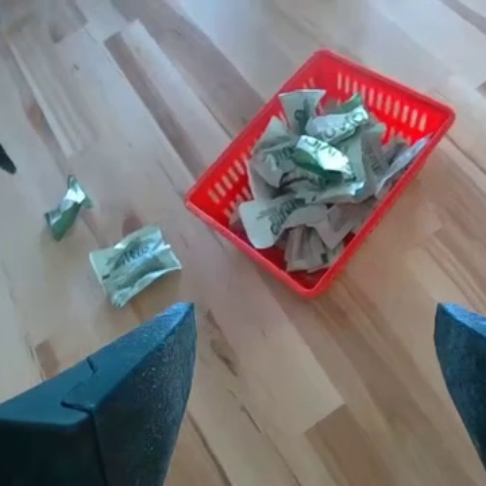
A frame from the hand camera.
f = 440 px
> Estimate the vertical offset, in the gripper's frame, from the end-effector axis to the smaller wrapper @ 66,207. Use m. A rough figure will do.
down by 0.05
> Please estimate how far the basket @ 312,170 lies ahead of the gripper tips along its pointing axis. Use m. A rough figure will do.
0.18
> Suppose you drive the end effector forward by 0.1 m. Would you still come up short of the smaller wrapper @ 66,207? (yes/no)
yes
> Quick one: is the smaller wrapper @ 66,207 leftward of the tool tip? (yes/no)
yes
